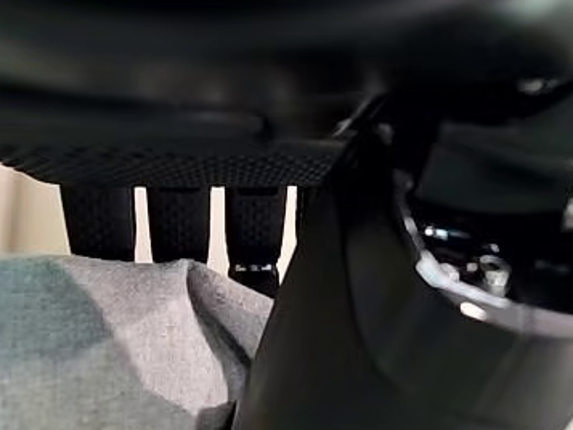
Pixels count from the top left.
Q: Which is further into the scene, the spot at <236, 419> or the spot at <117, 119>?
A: the spot at <236, 419>
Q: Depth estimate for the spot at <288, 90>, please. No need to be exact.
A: 63 millimeters
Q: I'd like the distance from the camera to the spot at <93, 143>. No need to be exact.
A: 70 millimeters
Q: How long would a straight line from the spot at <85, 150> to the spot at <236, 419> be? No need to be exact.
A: 61 millimeters
